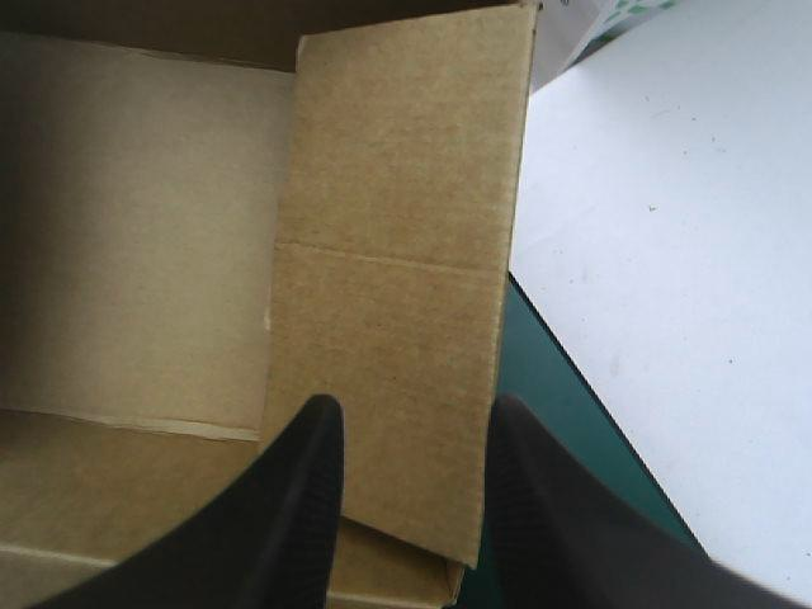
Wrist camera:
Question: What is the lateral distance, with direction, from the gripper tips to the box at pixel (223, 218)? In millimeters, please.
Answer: left: 74mm

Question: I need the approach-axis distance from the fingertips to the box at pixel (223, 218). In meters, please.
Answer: 0.139m

